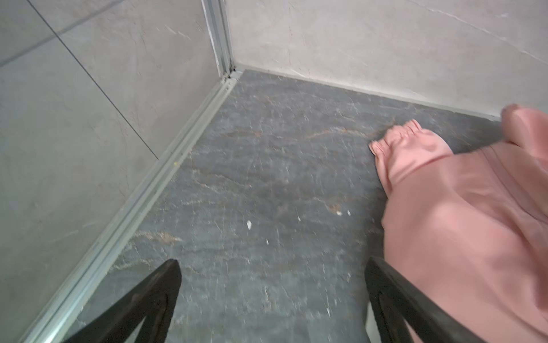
Looking through the camera, the surface at 308,266 is about 24.0 cm away.
The vector from the surface at 157,13 to the surface at 202,105 has a length of 18.1 cm.
Seen from the camera, the surface at 306,23 lies further off than the surface at 399,321 by about 30.5 cm.
Relative to the camera, the surface at 202,105 sits at a depth of 46.0 cm.
Between the surface at 150,145 and the surface at 157,13, the nearer to the camera turns out to be the surface at 157,13.
